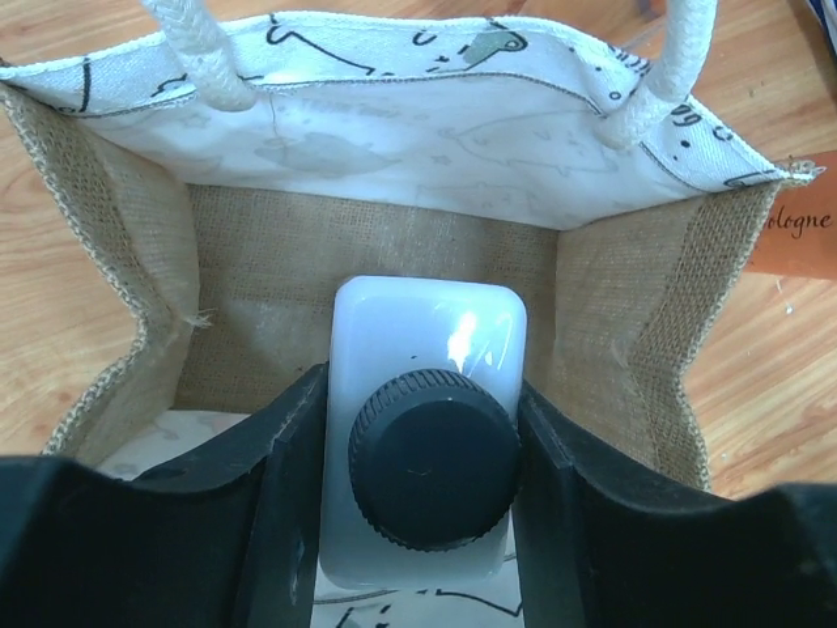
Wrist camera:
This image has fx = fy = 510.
Let's figure out how wide the white bottle is. (Unit: cm) No need to be exact. Digits only.
4

how long is the thing, the white bottle
(Unit: cm) No need to be exact. Digits only.
7

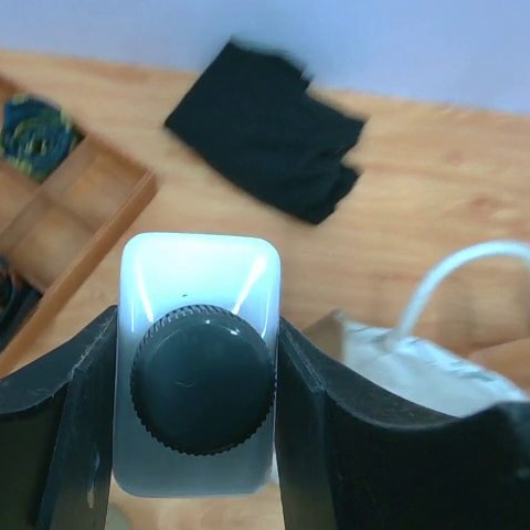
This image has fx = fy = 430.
Let's figure out how wide the black cloth at pixel (247, 116) is. (Unit: cm) No need to be exact. Digits only.
14

how long is the thing, the black cloth at pixel (247, 116)
(Unit: cm) No need to be exact. Digits only.
23

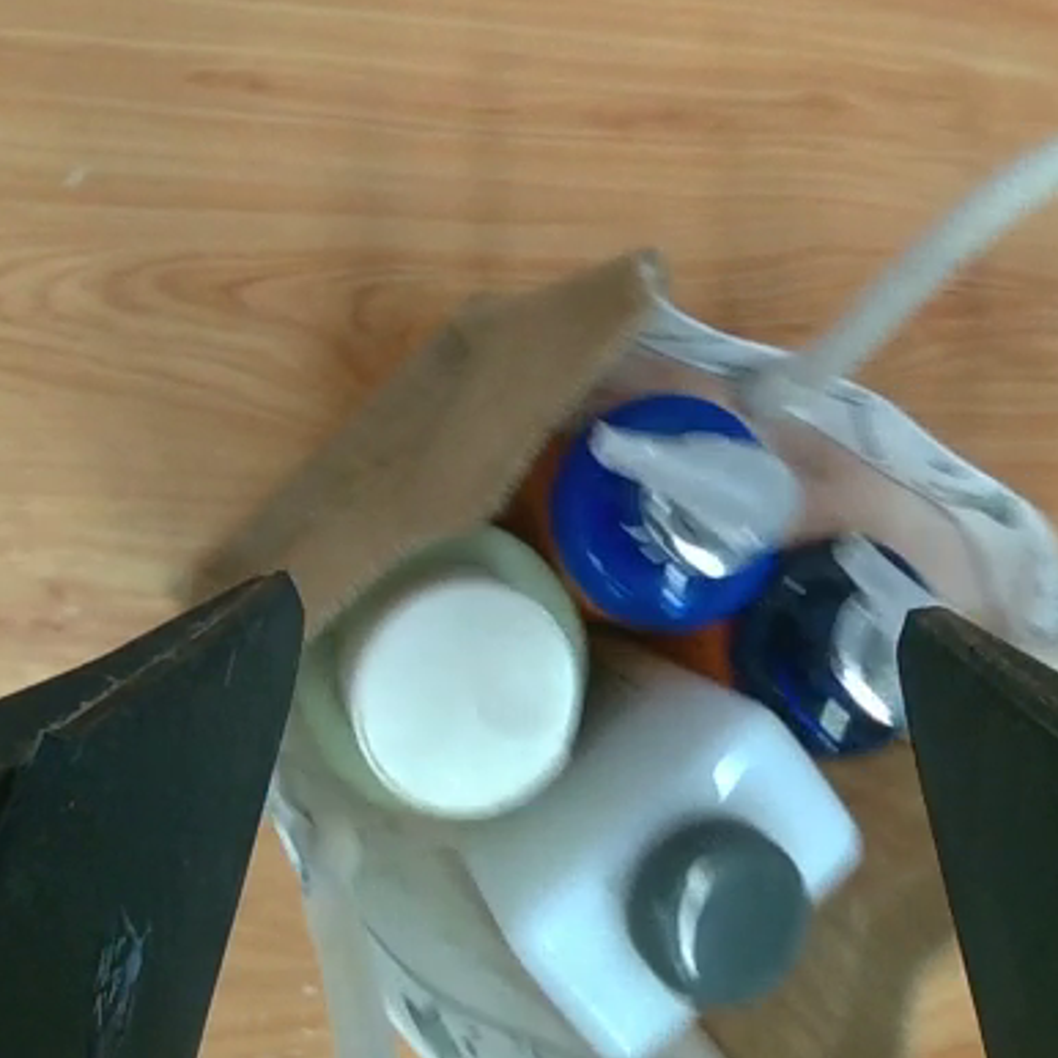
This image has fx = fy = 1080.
Let's figure out how wide the dark cap is. (Unit: cm) No need to be exact. Digits only.
4

